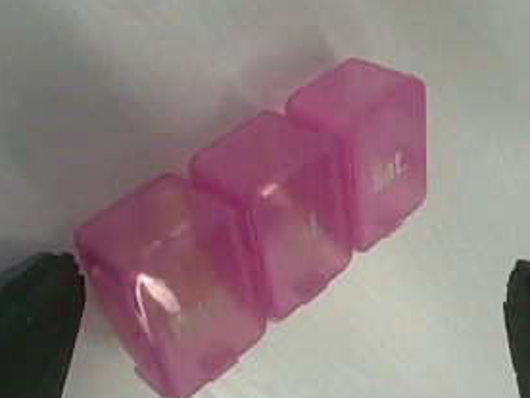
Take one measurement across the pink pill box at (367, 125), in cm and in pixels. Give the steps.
Physical span ~ 4.0 cm
Opposite edges: (338, 64), (410, 213)
Apparent span = sqrt((410 - 338)**2 + (213 - 64)**2) = 165 px
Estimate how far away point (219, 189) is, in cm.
15.1
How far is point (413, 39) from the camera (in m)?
0.209
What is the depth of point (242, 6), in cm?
16.9
